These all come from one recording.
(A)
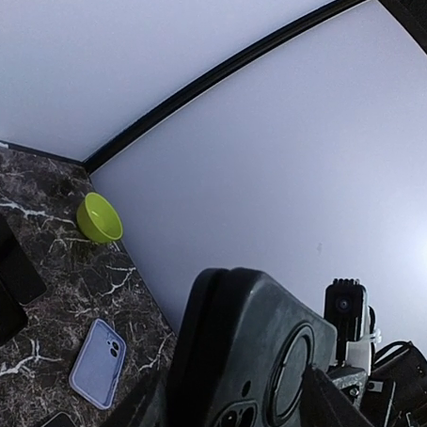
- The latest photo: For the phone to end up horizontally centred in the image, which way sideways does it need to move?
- Right.
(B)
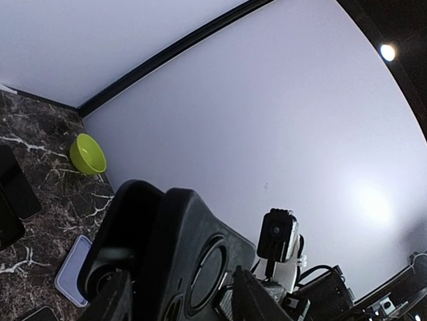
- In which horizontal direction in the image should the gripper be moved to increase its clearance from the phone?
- Right.
